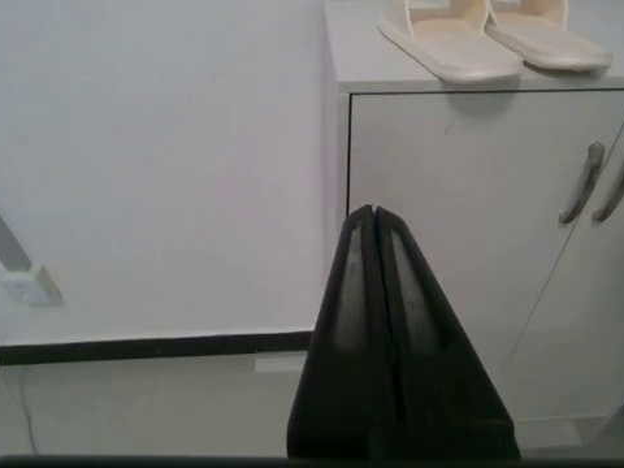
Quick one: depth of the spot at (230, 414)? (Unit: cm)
~77.1 cm.

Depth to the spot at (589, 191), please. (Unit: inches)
~13.5 in.

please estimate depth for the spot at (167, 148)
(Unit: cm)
~58.0 cm.

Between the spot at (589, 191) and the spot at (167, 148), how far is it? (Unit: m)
~0.495 m.

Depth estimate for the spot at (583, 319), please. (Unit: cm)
~47.8 cm.

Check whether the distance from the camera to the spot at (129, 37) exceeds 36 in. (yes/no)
No.

